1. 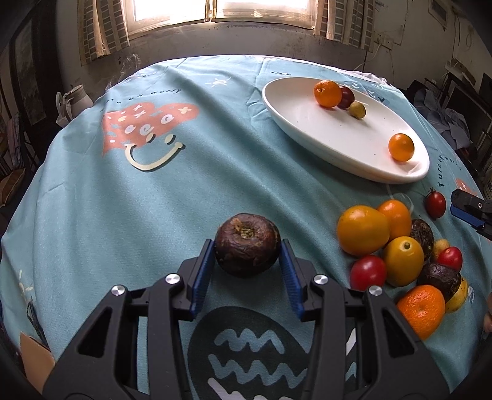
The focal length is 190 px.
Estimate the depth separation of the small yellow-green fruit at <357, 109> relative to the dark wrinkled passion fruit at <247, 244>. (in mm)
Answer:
134
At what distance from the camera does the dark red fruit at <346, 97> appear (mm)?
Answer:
250
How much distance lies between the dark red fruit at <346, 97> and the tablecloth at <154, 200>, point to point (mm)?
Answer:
312
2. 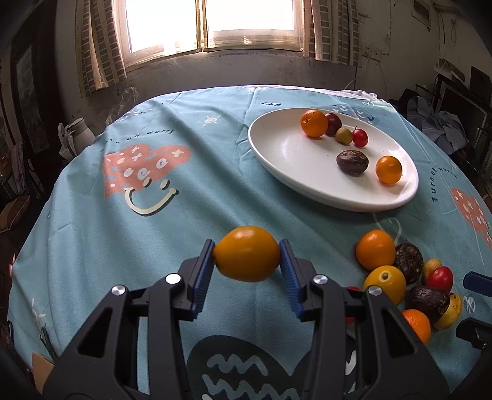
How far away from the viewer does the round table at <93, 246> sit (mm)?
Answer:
151
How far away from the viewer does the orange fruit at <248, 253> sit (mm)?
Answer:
101
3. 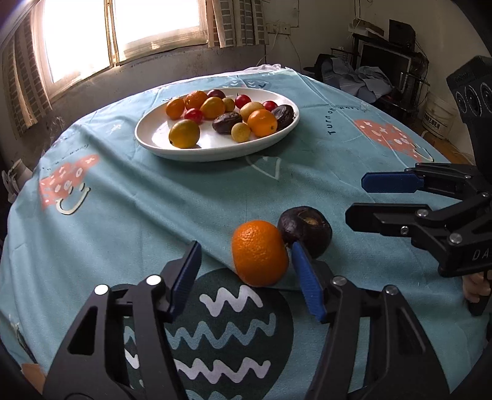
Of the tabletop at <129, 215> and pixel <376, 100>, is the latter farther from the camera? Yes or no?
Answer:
yes
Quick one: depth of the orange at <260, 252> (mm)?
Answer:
107
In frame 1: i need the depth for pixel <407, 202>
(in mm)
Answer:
150
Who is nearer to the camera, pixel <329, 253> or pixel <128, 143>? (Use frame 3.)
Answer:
pixel <329, 253>
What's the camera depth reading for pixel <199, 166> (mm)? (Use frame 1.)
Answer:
171
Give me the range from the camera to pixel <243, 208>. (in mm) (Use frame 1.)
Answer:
148
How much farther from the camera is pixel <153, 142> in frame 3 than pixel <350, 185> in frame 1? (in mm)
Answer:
82
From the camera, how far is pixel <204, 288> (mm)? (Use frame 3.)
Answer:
126
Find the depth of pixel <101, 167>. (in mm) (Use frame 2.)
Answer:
234
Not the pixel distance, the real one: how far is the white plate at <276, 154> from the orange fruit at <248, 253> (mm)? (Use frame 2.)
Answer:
178
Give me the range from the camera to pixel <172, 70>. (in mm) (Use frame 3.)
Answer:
850
